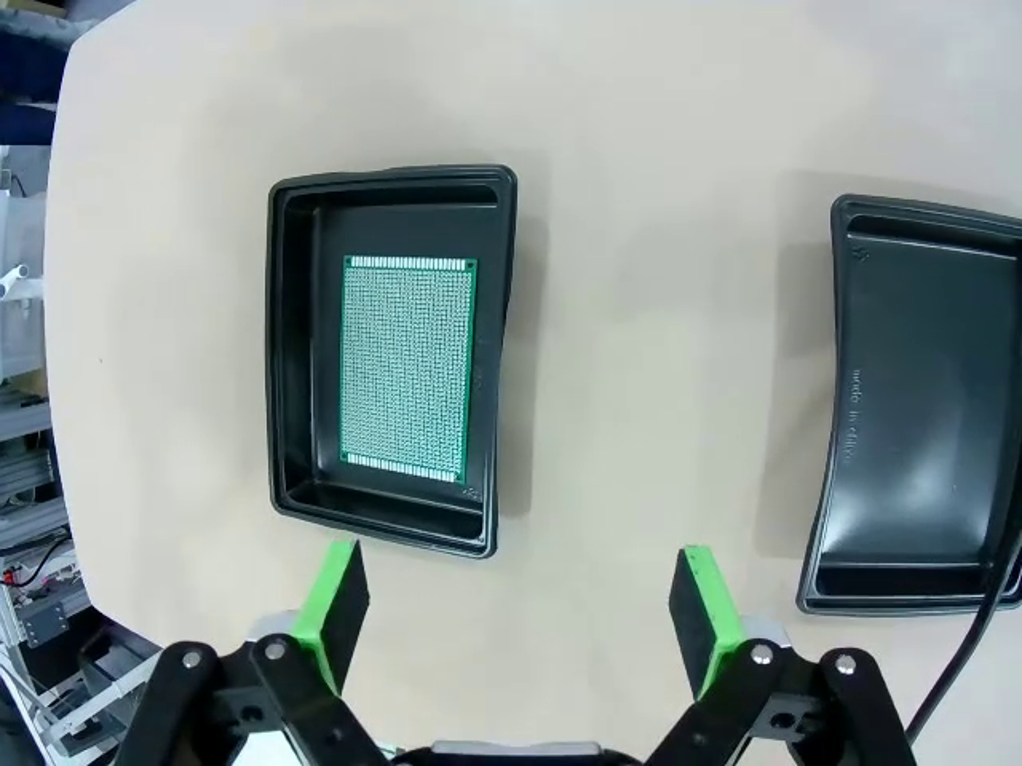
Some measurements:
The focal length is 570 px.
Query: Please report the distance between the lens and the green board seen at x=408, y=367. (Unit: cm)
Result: around 30.4 cm
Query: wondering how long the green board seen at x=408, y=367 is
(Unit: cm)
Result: around 11.9 cm
